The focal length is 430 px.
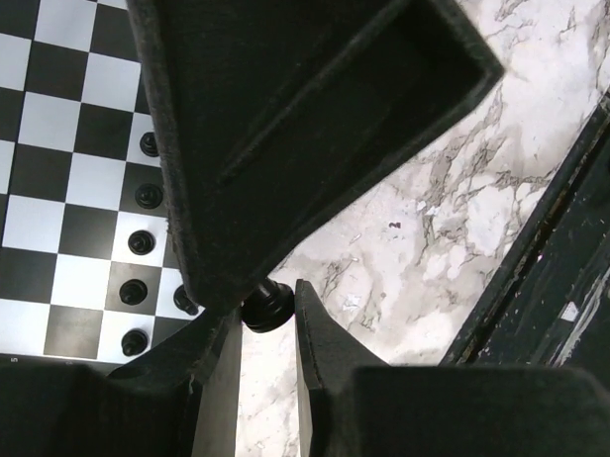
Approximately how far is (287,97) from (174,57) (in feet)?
0.068

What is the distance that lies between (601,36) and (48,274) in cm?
46.3

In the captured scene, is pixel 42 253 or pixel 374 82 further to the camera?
pixel 42 253

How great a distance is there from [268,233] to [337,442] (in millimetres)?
58

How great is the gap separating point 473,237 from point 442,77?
28.6cm

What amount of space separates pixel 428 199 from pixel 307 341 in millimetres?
263

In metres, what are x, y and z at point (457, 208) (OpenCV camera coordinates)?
(0.119, -0.016, 0.339)

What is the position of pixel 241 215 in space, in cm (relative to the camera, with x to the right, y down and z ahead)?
(-1.4, -0.3, 9.2)

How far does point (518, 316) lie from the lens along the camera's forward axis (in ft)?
1.149

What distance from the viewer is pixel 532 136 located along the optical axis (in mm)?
354

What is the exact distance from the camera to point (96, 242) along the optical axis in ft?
0.860

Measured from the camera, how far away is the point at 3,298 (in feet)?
0.820

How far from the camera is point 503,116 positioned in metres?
0.348

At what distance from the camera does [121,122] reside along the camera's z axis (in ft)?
0.871

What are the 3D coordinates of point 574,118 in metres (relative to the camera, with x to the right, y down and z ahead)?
(0.224, -0.092, 0.363)

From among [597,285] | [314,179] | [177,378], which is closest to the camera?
[177,378]

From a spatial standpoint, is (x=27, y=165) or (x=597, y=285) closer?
(x=27, y=165)

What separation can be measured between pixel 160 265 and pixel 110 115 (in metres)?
0.099

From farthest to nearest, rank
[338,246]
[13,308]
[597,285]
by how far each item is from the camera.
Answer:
[597,285] → [338,246] → [13,308]

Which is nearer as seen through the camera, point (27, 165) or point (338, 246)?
point (27, 165)

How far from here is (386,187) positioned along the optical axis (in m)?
0.325

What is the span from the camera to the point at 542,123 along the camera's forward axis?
1.168ft

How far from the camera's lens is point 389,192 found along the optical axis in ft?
1.068
